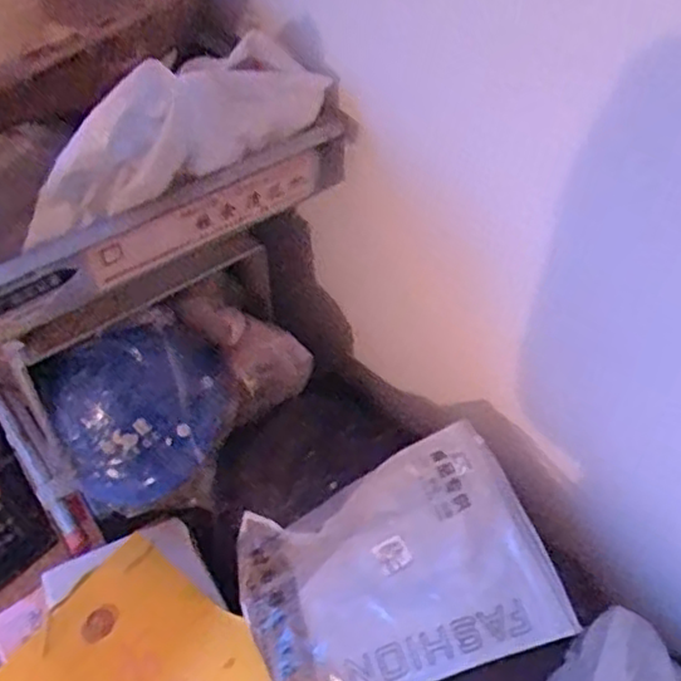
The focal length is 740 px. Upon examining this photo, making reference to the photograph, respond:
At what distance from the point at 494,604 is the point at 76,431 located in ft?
1.554

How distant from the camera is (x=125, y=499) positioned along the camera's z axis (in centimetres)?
82.5

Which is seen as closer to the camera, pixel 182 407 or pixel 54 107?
pixel 54 107

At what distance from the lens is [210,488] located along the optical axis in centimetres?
85.2

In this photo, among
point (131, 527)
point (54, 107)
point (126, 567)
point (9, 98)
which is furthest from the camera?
point (131, 527)

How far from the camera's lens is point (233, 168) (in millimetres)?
691

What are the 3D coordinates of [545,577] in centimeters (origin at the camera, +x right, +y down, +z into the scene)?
(18.1, 20.9, 65.6)

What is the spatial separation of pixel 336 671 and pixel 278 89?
21.16 inches

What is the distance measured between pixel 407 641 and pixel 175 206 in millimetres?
437

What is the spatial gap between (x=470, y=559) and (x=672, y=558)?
0.713 feet

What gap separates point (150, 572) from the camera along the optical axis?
803 mm

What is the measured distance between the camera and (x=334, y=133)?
2.453ft

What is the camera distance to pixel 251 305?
2.947 feet

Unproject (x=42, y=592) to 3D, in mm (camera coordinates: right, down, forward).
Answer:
(-370, 313, 896)

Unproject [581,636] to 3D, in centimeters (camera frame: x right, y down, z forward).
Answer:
(20.2, 24.9, 62.4)

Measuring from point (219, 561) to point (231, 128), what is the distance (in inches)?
19.82

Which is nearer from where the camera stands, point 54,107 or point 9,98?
point 9,98

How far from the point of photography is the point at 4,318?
64.0 cm

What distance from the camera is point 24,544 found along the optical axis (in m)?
1.292

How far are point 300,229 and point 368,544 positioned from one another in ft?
1.282

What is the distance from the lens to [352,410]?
0.931m

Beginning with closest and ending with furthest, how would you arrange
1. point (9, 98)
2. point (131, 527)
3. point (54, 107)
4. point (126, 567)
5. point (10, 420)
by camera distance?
point (9, 98) < point (54, 107) < point (126, 567) < point (131, 527) < point (10, 420)
